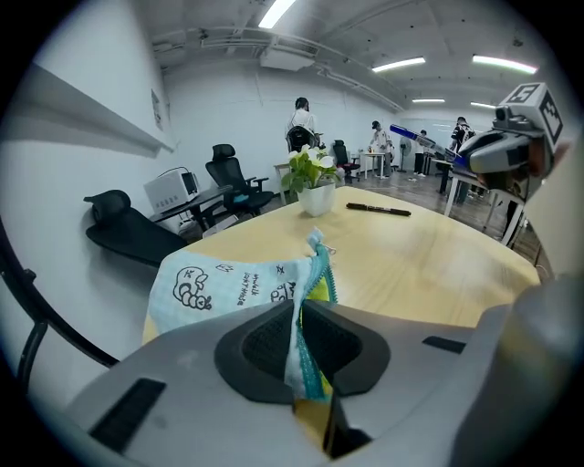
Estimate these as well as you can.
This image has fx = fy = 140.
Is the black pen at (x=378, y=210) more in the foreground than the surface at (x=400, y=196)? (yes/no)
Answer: yes
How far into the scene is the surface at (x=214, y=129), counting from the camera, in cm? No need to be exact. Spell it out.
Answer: one hundred ninety-one centimetres
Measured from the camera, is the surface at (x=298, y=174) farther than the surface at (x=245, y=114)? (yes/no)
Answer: no
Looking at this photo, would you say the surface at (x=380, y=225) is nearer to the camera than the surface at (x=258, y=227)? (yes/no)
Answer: yes
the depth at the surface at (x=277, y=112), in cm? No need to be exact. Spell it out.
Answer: two hundred twenty-nine centimetres
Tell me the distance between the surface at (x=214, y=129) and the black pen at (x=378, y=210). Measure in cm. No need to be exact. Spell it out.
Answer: two hundred eighty-nine centimetres
